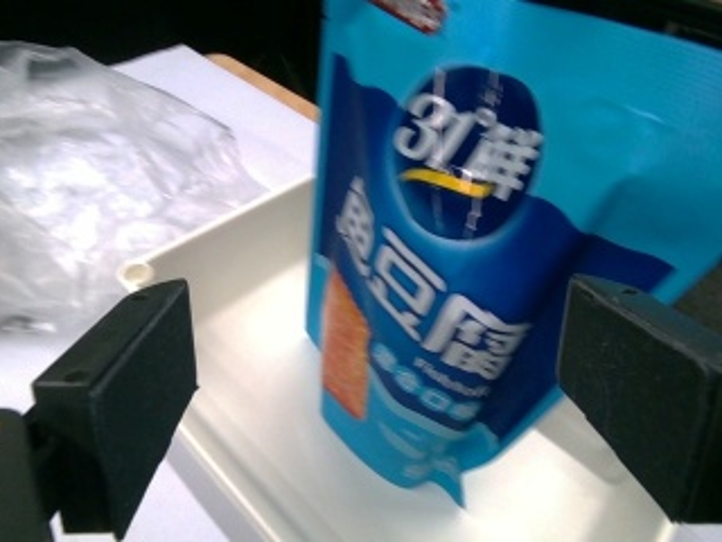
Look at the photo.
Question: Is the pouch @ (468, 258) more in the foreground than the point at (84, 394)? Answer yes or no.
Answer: no

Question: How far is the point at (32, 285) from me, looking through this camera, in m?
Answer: ~0.308 metres

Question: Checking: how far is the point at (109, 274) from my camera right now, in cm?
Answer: ~31.6 centimetres

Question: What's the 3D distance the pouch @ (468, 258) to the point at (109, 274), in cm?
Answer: ~24.4 centimetres

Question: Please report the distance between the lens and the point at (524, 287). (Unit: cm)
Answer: ~18.0 centimetres

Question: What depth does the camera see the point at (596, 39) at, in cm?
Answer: ~13.9 centimetres

